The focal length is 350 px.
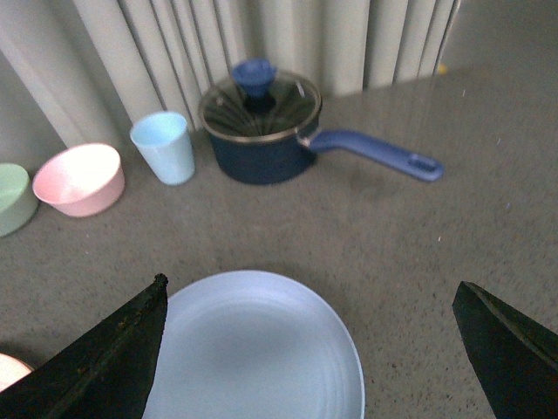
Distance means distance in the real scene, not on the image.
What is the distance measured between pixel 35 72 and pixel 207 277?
34.9 centimetres

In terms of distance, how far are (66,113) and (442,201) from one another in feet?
1.757

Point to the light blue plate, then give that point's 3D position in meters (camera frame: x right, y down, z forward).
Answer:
(254,350), at (-0.024, 0.132, 0.335)

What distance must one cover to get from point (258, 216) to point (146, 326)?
36.8 centimetres

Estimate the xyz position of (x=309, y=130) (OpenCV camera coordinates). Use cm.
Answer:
(3.8, -10.6, 44.0)

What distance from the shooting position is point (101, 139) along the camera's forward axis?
1.809ft

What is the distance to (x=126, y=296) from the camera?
15.40 inches

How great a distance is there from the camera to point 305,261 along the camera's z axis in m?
0.402

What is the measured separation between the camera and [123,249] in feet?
1.425

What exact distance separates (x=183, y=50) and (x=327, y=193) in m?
0.285

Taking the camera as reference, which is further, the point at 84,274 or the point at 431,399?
the point at 84,274

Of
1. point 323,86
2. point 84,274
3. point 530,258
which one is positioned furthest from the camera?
point 323,86

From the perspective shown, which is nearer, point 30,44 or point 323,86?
point 30,44

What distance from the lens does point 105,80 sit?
512 millimetres

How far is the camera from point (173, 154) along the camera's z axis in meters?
0.456

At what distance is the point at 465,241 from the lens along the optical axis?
1.319 feet

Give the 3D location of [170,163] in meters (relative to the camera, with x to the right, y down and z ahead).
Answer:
(-0.147, -0.068, 0.467)

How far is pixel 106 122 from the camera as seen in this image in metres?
0.546
